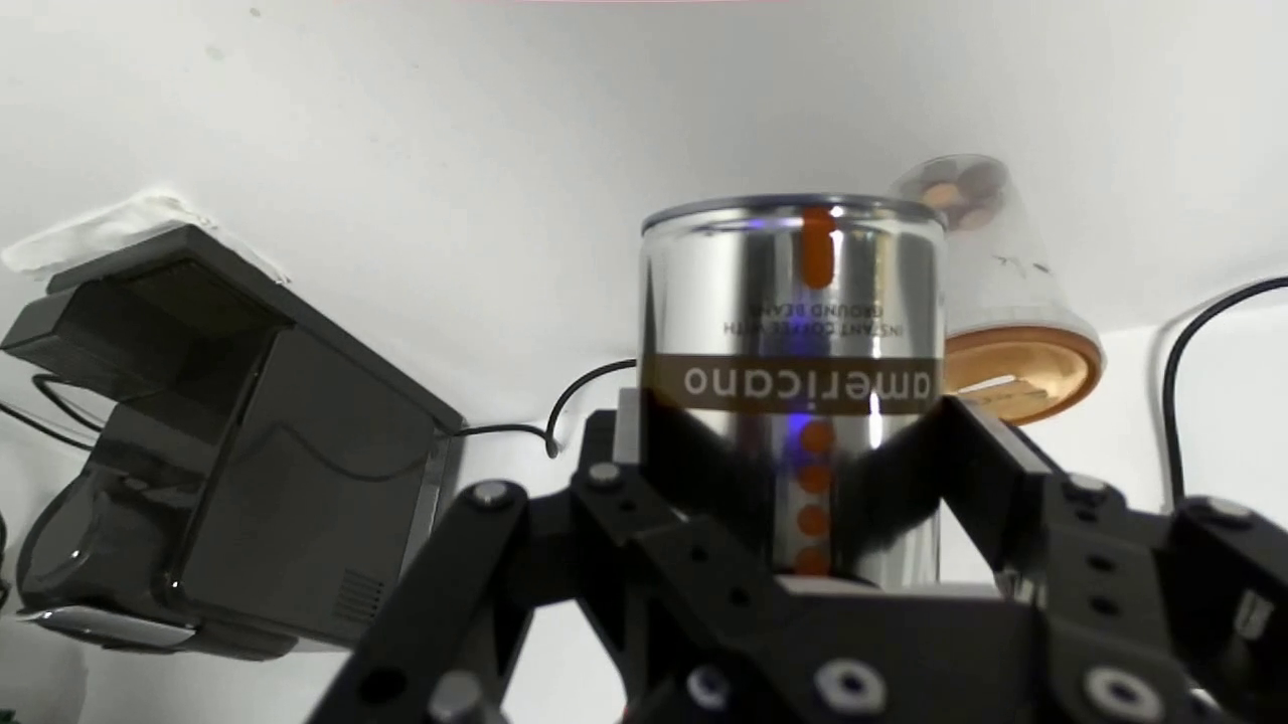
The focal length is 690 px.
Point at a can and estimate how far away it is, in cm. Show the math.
Position in the image: (793, 298)
Edge pixels: (639, 385), (940, 394)
Span in the image = sqrt((940 - 639)**2 + (394 - 385)**2) = 301 px
Real span ~ 6.6 cm
Distance = focal length * real span / span in the image = 690 * 6.6 / 301 = 15.1 cm
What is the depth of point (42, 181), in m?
0.458
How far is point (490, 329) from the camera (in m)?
0.579
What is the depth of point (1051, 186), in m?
0.412
